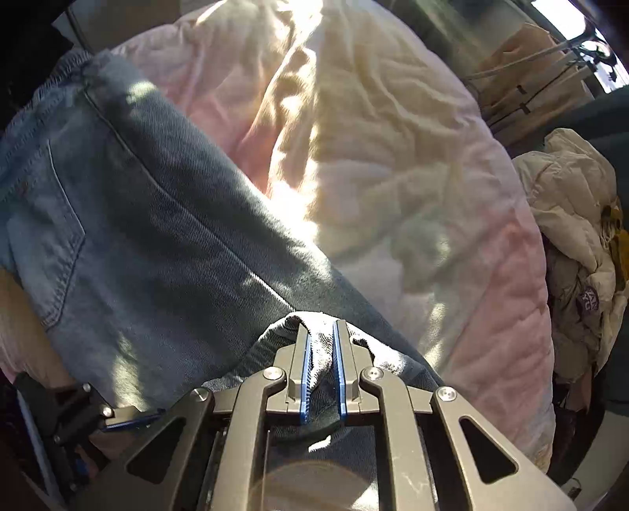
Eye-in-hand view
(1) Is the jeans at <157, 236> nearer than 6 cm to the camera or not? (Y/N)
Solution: N.
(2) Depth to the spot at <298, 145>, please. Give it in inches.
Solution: It's 7 in away.
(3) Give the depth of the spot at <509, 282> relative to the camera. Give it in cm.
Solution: Roughly 21 cm from the viewpoint.
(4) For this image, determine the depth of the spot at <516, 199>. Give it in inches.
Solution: The camera is 8 in from the spot at <516, 199>.
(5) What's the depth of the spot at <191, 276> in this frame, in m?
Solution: I'd say 0.14 m.
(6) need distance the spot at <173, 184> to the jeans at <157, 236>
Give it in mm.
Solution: Around 36 mm.
